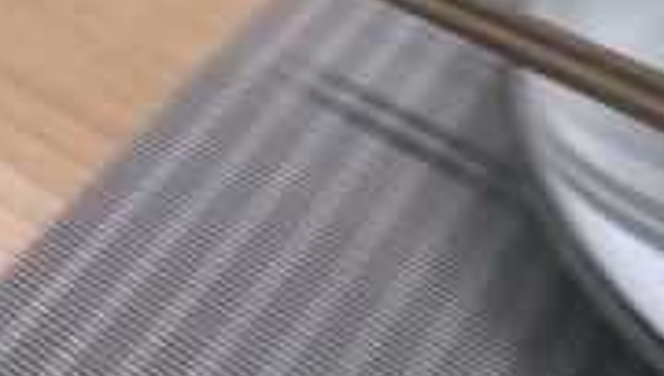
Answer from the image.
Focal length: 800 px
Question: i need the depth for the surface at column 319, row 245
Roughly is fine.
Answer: It's 186 millimetres away.

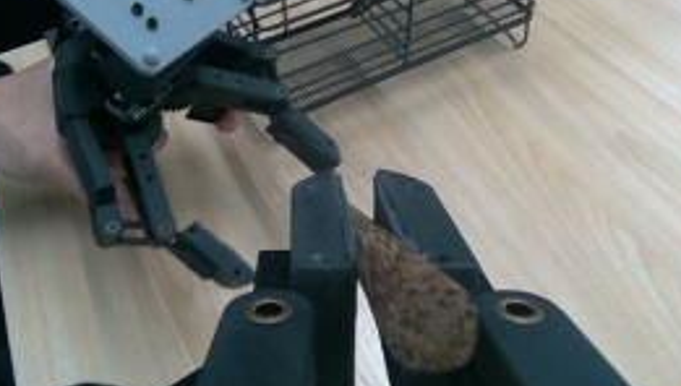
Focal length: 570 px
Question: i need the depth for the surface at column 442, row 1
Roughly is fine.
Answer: It's 473 millimetres away.

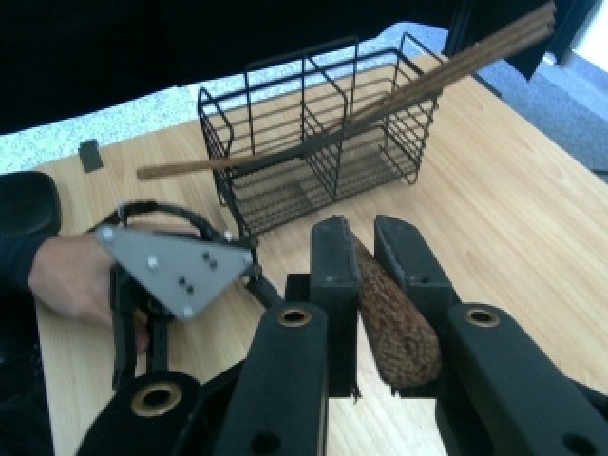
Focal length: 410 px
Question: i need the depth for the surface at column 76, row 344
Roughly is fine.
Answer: It's 360 millimetres away.

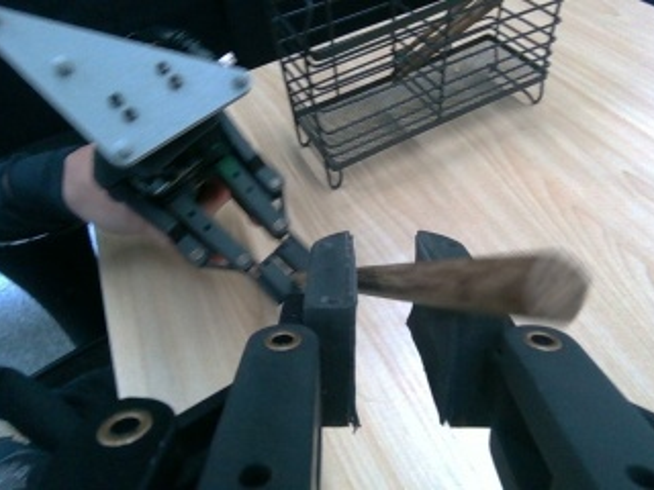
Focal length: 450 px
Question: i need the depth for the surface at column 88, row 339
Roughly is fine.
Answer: It's 524 millimetres away.

